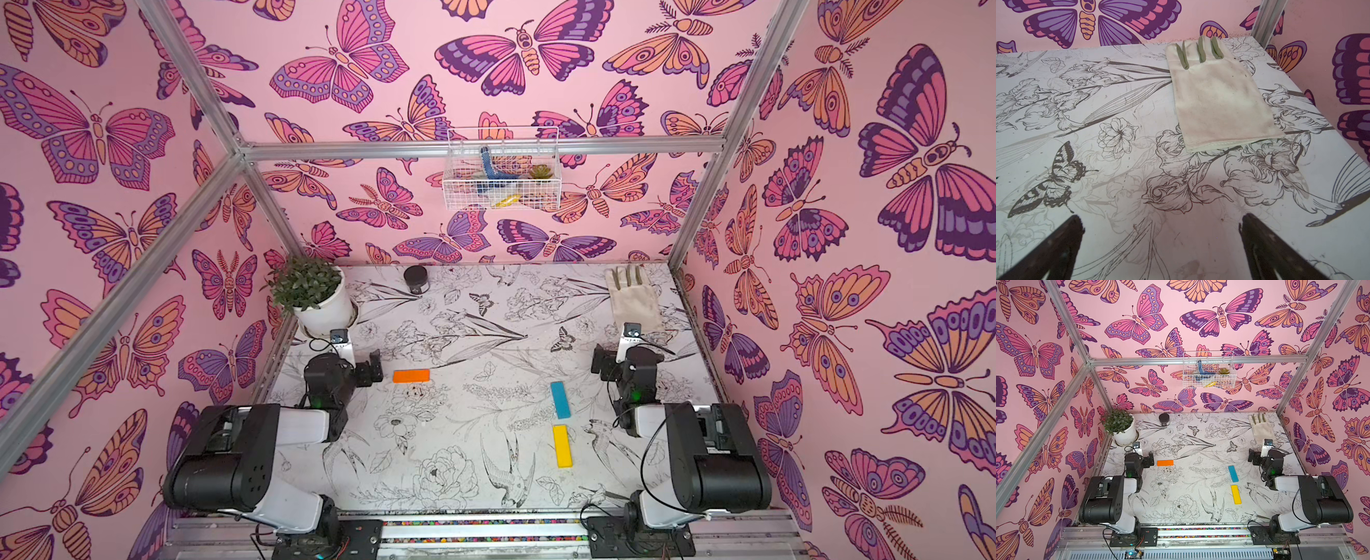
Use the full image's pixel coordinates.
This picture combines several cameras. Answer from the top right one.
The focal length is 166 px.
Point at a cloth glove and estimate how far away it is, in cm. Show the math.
Location: (1217, 95)
Opposite edges: (1174, 100), (1255, 84)
Span in pixels = √((1255 − 1174)² + (100 − 84)²) = 83 px
Actual span ≈ 12.9 cm
Depth = focal length × actual span ÷ span in pixels = 166 × 12.9 ÷ 83 = 25.8 cm
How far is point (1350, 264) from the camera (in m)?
0.141
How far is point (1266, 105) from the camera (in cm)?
23.5
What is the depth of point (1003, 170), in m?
0.201
